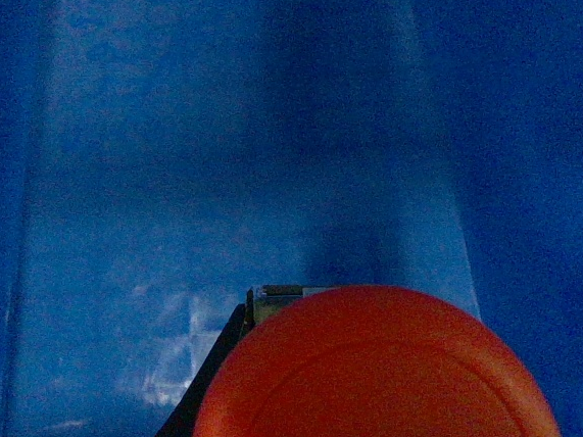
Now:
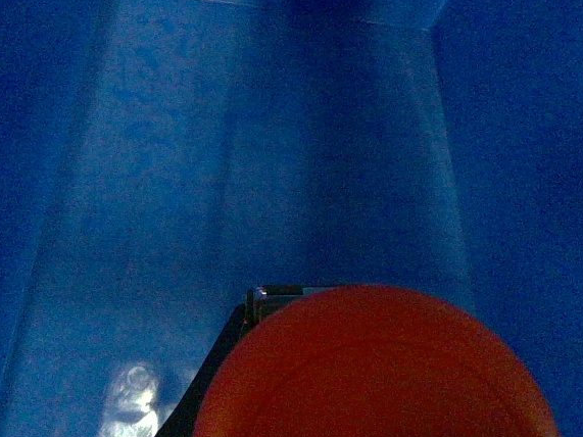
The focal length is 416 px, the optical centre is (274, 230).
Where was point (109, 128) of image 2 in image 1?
[74, 55]
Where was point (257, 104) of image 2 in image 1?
[210, 5]
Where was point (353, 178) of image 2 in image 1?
[312, 57]
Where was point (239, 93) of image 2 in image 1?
out of view
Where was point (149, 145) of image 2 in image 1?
[112, 64]
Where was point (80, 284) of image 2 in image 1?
[66, 194]
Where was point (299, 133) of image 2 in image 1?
[254, 24]
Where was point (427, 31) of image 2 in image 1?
out of view
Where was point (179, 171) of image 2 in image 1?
[142, 81]
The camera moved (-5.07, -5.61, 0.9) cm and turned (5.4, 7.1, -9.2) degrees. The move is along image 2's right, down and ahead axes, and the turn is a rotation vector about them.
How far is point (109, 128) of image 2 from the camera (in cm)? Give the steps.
In image 1: (74, 55)
Lens distortion: small
With the camera's turn undone = (74, 55) rotated by (-5.4, -7.1, 9.2) degrees = (45, 56)
Shift in y = 56 − 128 = -72 px
Pixels from centre = 56 − 230 = -174 px
Depth = (focal length × move down − pixels from centre × move ahead) / shift = (416 × (-5.61) − (-174) × 0.9) / (-72) = (-2333.76 − (-156.6)) / (-72) = -2177.16 / (-72) = 30.2 cm
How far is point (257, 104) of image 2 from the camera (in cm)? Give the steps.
In image 1: (210, 5)
Lens distortion: small
With the camera's turn undone = (210, 5) rotated by (-5.4, -7.1, 9.2) degrees = (194, 38)
Shift in y = 38 − 104 = -66 px
Pixels from centre = 38 − 230 = -192 px
Depth = (focal length × move down − pixels from centre × move ahead) / shift = (416 × (-5.61) − (-192) × 0.9) / (-66) = (-2333.76 − (-172.8)) / (-66) = -2160.96 / (-66) = 32.7 cm
